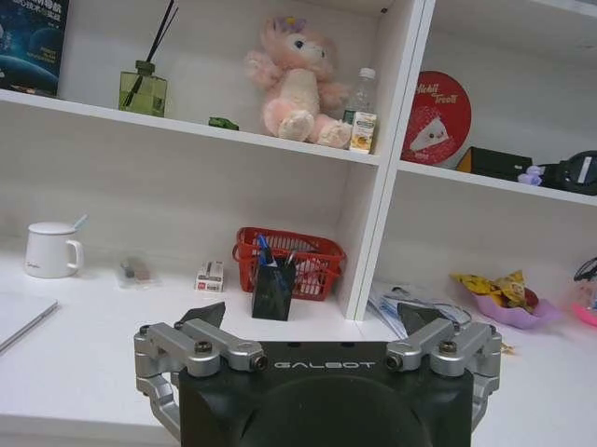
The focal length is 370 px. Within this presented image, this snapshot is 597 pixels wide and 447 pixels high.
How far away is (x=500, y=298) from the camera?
854 millimetres

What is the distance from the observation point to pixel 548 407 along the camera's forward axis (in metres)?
0.55

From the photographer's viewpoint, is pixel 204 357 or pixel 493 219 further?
pixel 493 219

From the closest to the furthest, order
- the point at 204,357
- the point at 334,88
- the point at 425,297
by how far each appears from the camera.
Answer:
the point at 204,357
the point at 334,88
the point at 425,297

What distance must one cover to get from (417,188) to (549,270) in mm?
461

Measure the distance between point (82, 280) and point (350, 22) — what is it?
30.14 inches

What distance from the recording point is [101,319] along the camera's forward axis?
0.57 metres

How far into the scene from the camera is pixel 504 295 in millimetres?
855

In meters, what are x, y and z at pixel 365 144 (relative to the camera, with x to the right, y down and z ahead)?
(0.136, -0.154, 0.678)

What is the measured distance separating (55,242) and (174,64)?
43.6cm

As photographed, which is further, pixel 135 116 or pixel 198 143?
pixel 198 143

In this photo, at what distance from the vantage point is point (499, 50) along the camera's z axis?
83.7cm

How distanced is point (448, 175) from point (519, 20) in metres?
0.34

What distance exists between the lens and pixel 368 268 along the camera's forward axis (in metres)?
0.70

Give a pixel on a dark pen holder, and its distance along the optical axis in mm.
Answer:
(274,291), 650 mm

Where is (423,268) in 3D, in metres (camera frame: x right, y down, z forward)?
(0.345, 0.109, 0.957)

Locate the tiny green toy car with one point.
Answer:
(222,123)

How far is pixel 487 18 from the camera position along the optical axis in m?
0.71

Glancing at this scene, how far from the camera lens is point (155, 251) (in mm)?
872
